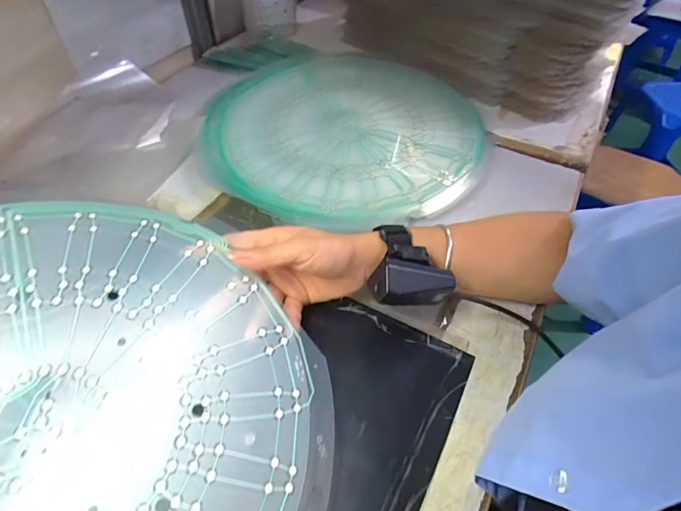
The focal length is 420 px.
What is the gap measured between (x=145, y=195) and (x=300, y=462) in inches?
14.44

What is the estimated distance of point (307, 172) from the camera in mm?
508

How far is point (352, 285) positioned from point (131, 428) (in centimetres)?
19.9

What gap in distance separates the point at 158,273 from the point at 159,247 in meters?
0.024

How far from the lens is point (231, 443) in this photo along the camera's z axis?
0.932 feet

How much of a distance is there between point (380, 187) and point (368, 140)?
3.86 inches

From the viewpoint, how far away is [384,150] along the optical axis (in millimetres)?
534

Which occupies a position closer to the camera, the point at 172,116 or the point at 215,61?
the point at 172,116

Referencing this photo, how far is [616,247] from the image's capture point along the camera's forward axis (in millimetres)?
290

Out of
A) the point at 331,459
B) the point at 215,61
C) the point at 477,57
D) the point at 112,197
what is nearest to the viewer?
the point at 331,459

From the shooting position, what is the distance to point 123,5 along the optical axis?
587 millimetres

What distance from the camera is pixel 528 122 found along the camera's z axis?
0.598m

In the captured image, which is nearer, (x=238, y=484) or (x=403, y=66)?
(x=238, y=484)

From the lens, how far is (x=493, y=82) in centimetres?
61.6

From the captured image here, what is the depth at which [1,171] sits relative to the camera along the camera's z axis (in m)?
0.490

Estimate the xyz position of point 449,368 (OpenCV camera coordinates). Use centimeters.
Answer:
(9.4, 9.7, 36.1)

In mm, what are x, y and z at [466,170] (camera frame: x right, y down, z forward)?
(152, -103, 504)

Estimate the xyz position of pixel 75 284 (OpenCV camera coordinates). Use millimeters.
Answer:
(-202, 22, 318)

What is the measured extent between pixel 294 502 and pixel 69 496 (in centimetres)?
13.5

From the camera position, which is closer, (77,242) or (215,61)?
(77,242)

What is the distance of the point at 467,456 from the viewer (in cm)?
31.5

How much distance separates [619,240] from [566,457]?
151 millimetres

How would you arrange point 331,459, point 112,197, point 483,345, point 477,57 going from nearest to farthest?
1. point 331,459
2. point 483,345
3. point 112,197
4. point 477,57
